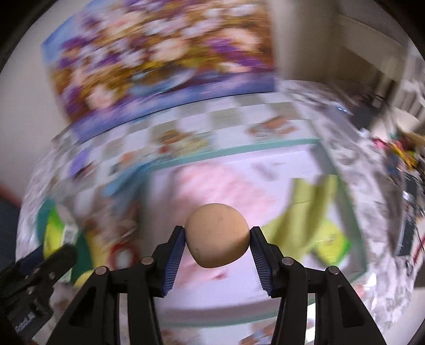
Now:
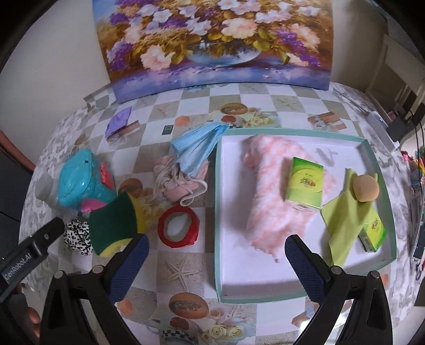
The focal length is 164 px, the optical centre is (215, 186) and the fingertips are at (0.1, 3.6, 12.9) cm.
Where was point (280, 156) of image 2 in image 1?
[200, 186]
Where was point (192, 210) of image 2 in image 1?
[131, 245]
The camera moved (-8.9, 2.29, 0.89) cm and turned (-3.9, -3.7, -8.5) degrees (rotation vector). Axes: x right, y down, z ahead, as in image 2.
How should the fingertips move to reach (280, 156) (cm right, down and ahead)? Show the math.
Match in image 1: (200, 186)
Lens distortion: too large to triangulate
Depth by eye ≈ 21.5 cm
Right of the camera ≈ 9.2 cm
Down from the camera ≈ -4.3 cm
From the fingertips = (right, down, depth) - fingertips = (9.2, -4.3, 21.5) - (0.1, 3.6, 12.9) = (9.1, -7.9, 8.6) cm
If I closed now, would that point be between the fingertips? no
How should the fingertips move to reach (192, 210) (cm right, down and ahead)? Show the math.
Match in image 1: (131, 245)
Lens distortion: too large to triangulate
Depth by eye ≈ 20.4 cm
Right of the camera = (x - centre x) · depth / focal length = (192 - 215) · 20.4 / 164 = -2.9 cm
Down from the camera = (y - centre y) · depth / focal length = (210 - 186) · 20.4 / 164 = 3.0 cm
From the fingertips = (right, down, depth) - fingertips = (-2.9, 3.0, 20.4) - (0.1, 3.6, 12.9) = (-3.0, -0.6, 7.5) cm
If I closed now, would that point be between the fingertips? no
